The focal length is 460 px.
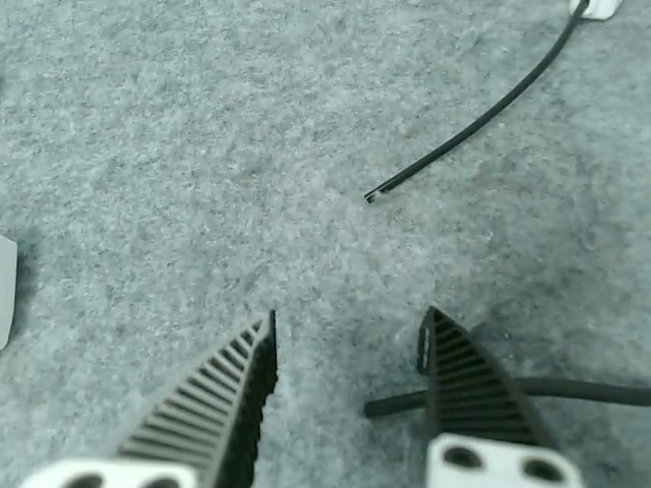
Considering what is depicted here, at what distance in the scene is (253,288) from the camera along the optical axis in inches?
7.34

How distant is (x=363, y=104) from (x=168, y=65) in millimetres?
111

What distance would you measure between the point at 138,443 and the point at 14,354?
0.475 ft

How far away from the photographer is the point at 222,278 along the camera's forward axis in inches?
7.50

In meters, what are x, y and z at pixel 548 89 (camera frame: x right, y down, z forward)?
(0.099, -0.068, 0.203)

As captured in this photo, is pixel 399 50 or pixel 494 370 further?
pixel 399 50

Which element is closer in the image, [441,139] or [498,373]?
[498,373]

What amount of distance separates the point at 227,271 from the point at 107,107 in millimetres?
122

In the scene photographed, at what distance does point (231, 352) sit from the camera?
10.8 centimetres

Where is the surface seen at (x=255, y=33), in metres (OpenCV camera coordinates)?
(-0.036, -0.113, 0.246)

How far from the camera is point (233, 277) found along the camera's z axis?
19.0 centimetres

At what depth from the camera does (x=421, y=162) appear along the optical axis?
196mm

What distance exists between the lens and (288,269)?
0.615 feet

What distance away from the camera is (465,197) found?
188 millimetres

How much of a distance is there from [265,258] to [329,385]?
0.189 ft

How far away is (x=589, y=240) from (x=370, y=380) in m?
0.097

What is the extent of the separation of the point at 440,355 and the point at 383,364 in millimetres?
64

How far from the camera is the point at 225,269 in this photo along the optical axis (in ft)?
0.629

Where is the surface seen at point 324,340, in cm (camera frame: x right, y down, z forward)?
(0.1, 3.6, 17.3)

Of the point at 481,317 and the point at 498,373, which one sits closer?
the point at 498,373

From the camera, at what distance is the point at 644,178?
0.588 ft

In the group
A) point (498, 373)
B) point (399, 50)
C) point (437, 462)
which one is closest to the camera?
point (437, 462)

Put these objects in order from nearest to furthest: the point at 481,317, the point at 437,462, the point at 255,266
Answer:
the point at 437,462, the point at 481,317, the point at 255,266
